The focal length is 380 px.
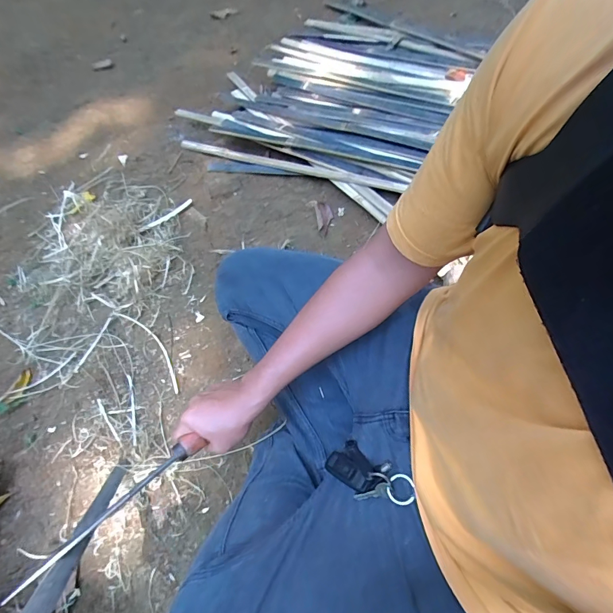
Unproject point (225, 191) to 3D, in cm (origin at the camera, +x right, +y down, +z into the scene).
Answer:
(-22.7, -32.0, 106.5)

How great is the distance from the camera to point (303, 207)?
1.001 metres

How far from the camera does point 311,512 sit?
48.0 cm

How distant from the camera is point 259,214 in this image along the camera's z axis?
1.001m

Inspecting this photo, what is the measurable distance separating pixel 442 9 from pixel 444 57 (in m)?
0.373

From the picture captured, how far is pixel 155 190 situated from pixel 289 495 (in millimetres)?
928

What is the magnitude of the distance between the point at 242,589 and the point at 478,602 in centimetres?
25.4

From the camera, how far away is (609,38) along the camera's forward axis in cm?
19.3

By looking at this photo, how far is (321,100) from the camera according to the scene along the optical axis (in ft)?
3.734

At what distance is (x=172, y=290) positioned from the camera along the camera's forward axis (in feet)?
3.012

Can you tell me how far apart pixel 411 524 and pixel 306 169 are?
84.8cm

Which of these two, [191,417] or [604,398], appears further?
[191,417]

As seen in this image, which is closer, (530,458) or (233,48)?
(530,458)

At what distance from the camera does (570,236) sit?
0.192 meters

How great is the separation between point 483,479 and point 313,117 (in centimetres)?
105.9

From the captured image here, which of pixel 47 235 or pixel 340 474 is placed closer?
pixel 340 474

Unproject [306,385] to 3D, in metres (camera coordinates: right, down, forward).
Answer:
(0.000, 0.126, 0.604)

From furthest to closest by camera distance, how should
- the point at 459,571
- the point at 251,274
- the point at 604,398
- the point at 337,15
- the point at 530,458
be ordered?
1. the point at 337,15
2. the point at 251,274
3. the point at 459,571
4. the point at 530,458
5. the point at 604,398

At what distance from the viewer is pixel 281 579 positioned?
0.434 m

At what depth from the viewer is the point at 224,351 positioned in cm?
84.3

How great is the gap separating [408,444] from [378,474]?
1.99 inches

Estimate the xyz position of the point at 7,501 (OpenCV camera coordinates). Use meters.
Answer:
(-0.570, 0.371, 0.725)

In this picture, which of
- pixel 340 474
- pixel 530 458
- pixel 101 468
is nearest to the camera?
pixel 530 458
